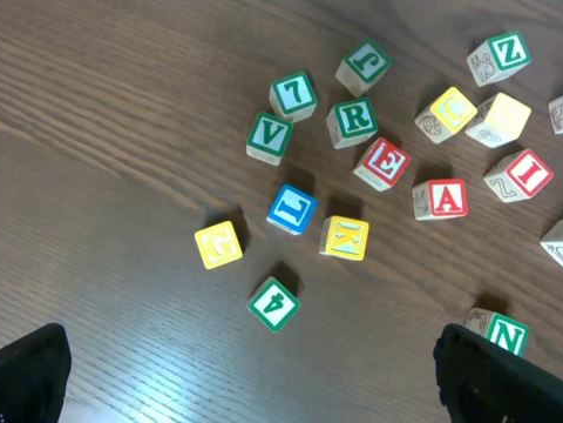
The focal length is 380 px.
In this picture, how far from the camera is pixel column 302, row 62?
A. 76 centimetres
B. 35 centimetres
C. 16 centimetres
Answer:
B
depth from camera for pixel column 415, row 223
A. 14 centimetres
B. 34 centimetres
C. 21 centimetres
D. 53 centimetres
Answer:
B
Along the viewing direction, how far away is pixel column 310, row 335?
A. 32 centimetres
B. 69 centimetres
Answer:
A
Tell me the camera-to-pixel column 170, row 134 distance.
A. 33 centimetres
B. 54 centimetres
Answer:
A
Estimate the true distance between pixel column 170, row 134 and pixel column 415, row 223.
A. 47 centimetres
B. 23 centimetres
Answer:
B
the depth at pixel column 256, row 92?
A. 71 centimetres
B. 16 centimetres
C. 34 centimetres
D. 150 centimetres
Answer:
C
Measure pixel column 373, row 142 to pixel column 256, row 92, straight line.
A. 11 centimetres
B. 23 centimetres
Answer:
A
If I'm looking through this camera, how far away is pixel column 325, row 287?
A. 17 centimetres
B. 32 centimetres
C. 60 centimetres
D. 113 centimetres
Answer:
B
